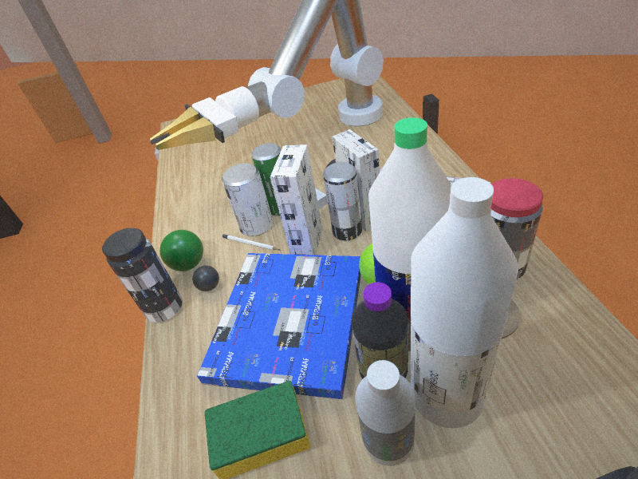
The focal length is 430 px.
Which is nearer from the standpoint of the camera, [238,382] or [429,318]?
[429,318]

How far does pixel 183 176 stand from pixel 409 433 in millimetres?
762

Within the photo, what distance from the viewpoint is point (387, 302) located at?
0.45 m

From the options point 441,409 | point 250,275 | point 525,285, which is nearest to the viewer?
point 441,409

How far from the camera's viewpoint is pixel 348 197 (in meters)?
0.68

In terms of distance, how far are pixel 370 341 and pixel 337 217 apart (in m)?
0.28

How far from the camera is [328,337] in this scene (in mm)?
579

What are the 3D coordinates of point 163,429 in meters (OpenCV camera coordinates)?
(-0.198, 0.242, 0.543)

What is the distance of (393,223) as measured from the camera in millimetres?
427

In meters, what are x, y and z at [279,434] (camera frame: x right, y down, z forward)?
(-0.044, 0.218, 0.476)

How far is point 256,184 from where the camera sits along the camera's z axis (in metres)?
0.73

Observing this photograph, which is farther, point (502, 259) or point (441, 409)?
point (441, 409)

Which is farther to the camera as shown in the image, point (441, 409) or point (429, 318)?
point (441, 409)

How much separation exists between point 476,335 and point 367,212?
38.8 centimetres

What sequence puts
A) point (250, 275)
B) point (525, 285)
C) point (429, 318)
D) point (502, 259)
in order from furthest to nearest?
1. point (250, 275)
2. point (525, 285)
3. point (429, 318)
4. point (502, 259)

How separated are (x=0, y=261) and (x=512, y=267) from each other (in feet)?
7.55

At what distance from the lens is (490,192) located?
1.014 ft

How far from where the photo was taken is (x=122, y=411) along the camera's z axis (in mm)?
1321

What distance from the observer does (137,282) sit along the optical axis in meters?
0.60

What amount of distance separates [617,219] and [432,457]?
154.3 cm

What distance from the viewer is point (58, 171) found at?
252.8 cm

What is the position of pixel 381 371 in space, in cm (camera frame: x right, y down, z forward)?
(5.9, 12.4, 39.9)

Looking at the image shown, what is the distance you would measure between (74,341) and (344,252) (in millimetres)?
1299
